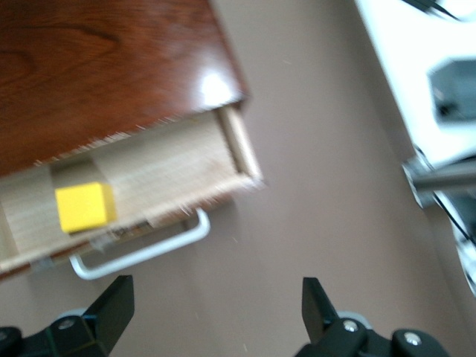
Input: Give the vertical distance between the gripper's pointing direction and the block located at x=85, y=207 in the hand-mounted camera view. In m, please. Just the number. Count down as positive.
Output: -0.009
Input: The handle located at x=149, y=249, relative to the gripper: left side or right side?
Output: left
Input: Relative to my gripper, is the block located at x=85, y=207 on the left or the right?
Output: left
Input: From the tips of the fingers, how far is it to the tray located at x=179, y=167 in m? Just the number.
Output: 0.257
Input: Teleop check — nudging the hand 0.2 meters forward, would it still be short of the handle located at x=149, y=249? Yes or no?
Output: Yes
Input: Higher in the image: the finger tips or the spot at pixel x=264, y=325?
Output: The finger tips
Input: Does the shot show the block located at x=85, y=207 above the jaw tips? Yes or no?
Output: Yes
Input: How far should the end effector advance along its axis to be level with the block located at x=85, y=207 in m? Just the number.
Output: 0.164
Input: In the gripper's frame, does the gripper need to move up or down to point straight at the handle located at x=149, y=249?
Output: down
